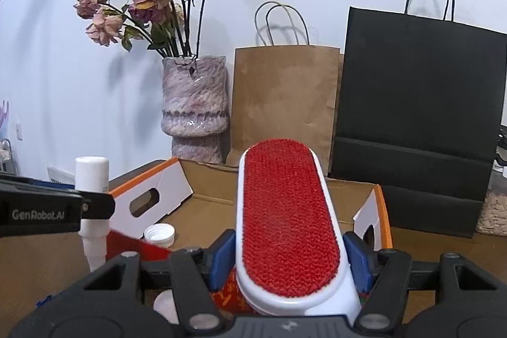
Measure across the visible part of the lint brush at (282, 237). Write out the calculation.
True span ≈ 4.9 cm
Edges: (235, 250), (338, 223)
Span in the image = sqrt((338 - 235)^2 + (250 - 223)^2) = 106 px
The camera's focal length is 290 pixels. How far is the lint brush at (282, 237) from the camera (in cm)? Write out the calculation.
Distance = focal length * true span / span in the image = 290 * 4.9 / 106 = 13.4 cm
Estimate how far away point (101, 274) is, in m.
0.07
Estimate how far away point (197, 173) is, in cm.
46.6
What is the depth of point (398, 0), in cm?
43.2
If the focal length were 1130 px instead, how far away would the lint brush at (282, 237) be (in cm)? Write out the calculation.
Distance = focal length * true span / span in the image = 1130 * 4.9 / 106 = 52.2 cm
